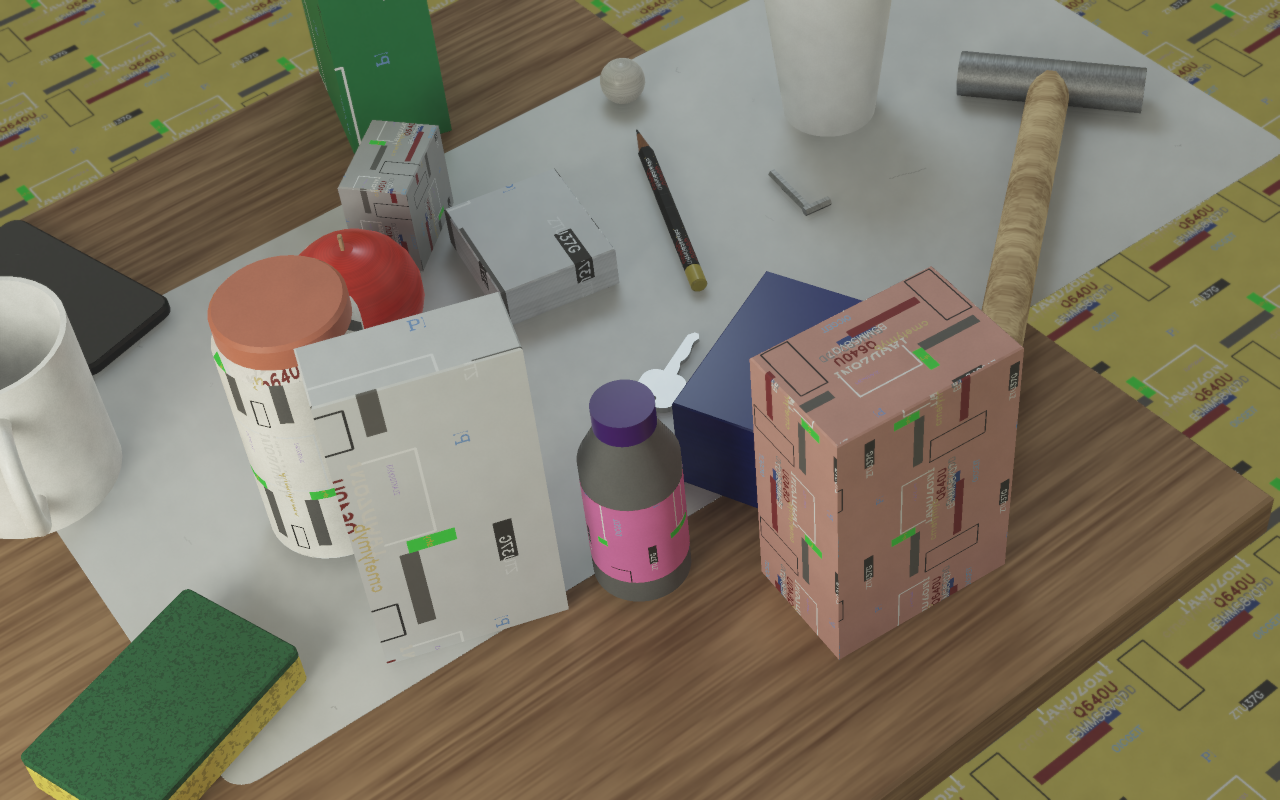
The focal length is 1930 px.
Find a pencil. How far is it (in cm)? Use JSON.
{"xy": [671, 216], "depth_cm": 111.8}
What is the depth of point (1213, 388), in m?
2.240
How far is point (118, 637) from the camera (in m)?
0.952
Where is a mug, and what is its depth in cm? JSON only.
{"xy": [48, 418], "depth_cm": 95.7}
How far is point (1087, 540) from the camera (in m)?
0.944
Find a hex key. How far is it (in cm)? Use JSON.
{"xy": [798, 197], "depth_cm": 112.7}
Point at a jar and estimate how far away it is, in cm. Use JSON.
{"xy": [274, 391], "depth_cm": 87.9}
